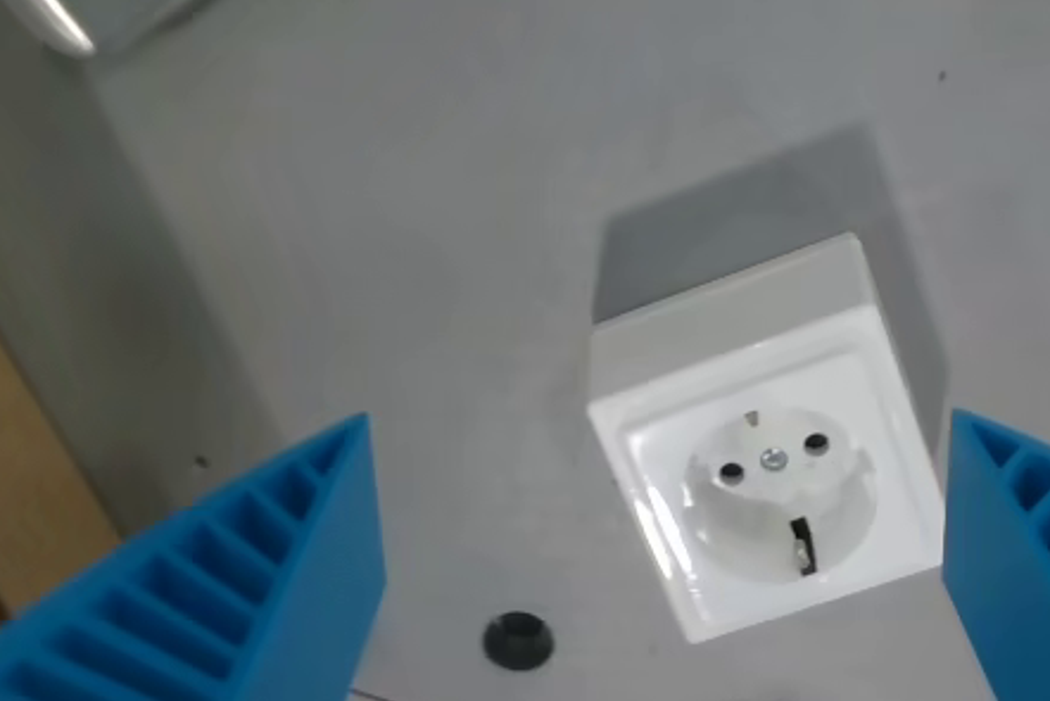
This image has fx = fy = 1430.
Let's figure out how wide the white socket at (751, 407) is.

6.1 cm.

